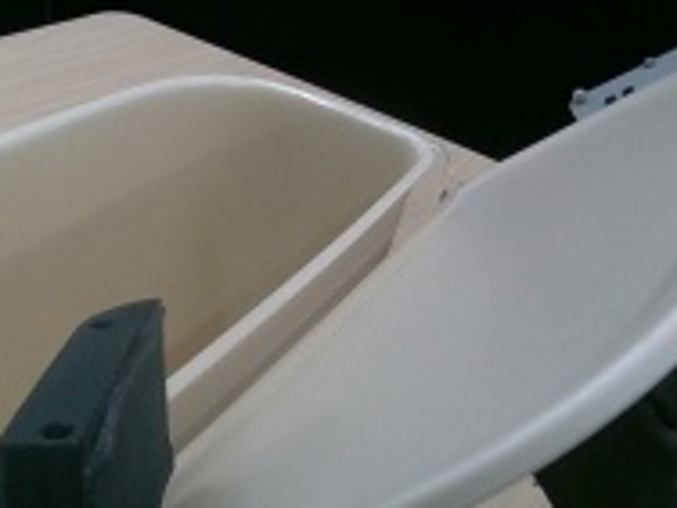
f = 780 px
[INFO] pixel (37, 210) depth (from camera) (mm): 182
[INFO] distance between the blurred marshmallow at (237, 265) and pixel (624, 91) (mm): blurred marshmallow not found
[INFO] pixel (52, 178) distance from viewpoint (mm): 184
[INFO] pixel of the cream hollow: (109, 239)
